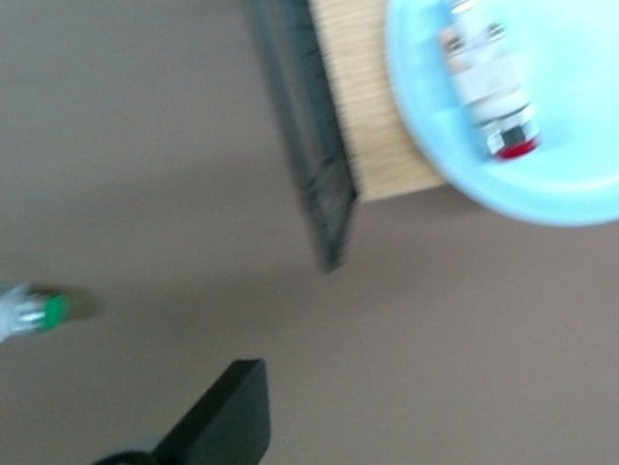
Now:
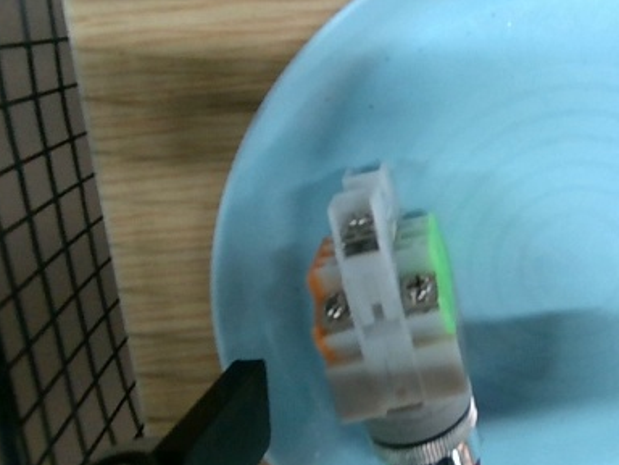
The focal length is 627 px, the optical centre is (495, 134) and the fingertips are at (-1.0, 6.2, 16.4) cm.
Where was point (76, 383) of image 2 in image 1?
[320, 113]
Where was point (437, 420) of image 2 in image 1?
[512, 103]
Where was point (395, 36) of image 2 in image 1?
out of view
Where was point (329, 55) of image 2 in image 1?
out of view
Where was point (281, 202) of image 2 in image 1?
[416, 16]
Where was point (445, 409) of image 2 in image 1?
[515, 96]
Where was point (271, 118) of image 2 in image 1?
out of view
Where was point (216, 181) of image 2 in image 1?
[378, 12]
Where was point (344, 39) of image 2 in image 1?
out of view
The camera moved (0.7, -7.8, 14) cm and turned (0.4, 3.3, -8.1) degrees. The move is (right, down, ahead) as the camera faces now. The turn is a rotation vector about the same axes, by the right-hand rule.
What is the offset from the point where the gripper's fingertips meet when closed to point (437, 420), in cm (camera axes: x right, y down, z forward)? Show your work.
In image 1: (512, 103)
Lens distortion: small
With the camera's turn undone = (512, 103) rotated by (-0.4, -3.3, 8.1) degrees = (480, 108)
Parallax in y = 108 - 420 = -312 px
Pixels from centre = 108 - 134 = -26 px
Depth = (focal length * move down - pixels from centre * move ahead) / parallax = (627 * (-7.8) - (-26) * 14) / (-312) = (-4890.6 - (-364)) / (-312) = -4526.6 / (-312) = 14.5 cm
Right of the camera = (x - centre x) * depth / focal length = (437 - 495) * 14.5 / 627 = -1.3 cm
Down from the camera = (y - centre y) * depth / focal length = (420 - 134) * 14.5 / 627 = 6.6 cm
From the fingertips = (right, down, depth) - fingertips = (-1.3, 6.6, 14.5) - (-1.0, 6.2, 16.4) = (-0.3, 0.4, -1.9) cm
Between the fingers? yes
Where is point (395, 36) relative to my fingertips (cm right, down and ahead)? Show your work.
In image 1: out of view, so can't triangulate
Depth by eye: about 15.1 cm
Right of the camera = (x - centre x) * depth / focal length = (395 - 495) * 15.1 / 627 = -2.4 cm
Down from the camera = (y - centre y) * depth / focal length = (36 - 134) * 15.1 / 627 = -2.4 cm
From the fingertips = (right, down, depth) - fingertips = (-2.4, -2.4, 15.1) - (-1.0, 6.2, 16.4) = (-1.4, -8.6, -1.3) cm
Between the fingers? no
